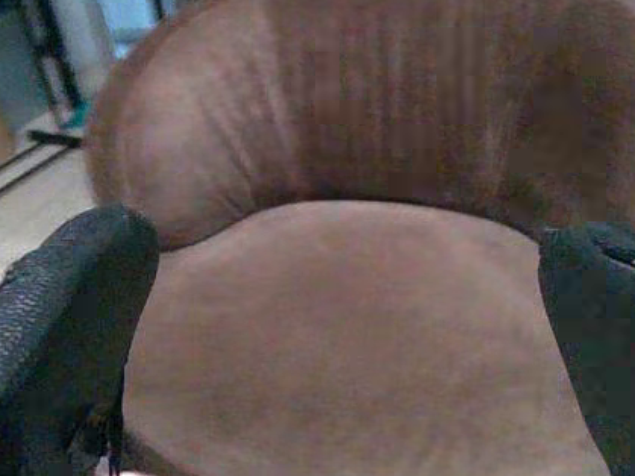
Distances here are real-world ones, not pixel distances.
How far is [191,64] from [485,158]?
443mm

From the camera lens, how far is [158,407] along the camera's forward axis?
2.258 feet

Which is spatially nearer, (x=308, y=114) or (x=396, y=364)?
(x=396, y=364)

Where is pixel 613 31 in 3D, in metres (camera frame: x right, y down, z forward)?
(0.354, -0.248, 0.732)

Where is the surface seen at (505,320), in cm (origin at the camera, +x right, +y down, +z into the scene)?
(21.5, 9.4, 72.0)

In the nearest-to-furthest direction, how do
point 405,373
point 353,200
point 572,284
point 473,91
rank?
1. point 572,284
2. point 405,373
3. point 473,91
4. point 353,200

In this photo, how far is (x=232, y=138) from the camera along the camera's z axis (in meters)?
0.92

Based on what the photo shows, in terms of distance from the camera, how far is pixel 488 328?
70.8 centimetres

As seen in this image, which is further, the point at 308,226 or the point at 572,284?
the point at 308,226

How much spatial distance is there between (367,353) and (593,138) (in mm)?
365

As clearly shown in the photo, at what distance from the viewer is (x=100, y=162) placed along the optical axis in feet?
2.80

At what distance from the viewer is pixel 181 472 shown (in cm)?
66.1

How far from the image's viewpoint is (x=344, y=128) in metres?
0.93

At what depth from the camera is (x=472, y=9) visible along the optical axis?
2.772 ft

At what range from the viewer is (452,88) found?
865mm

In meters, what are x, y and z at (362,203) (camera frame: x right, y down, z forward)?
(0.072, -0.054, 0.974)

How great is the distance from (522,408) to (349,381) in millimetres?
172

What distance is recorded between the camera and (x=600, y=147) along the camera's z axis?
0.72 m

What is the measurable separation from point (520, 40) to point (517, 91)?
0.224 ft

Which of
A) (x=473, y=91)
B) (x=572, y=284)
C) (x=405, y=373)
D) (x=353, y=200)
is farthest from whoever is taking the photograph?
(x=353, y=200)

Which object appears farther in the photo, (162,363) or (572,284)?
(162,363)

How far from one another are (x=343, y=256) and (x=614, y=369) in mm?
749

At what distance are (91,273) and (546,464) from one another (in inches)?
23.93
